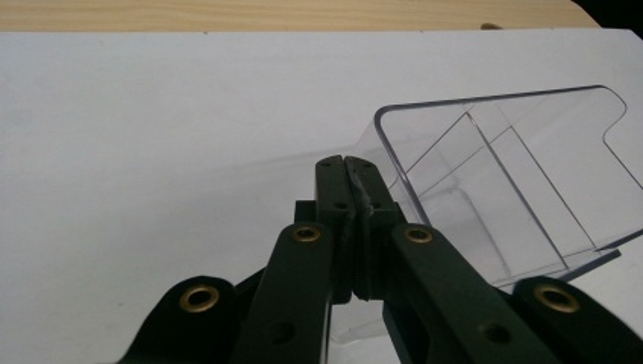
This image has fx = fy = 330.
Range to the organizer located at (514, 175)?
25.4cm.
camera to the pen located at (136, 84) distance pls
Not in the image.
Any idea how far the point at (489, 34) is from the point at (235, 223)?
33.6cm.
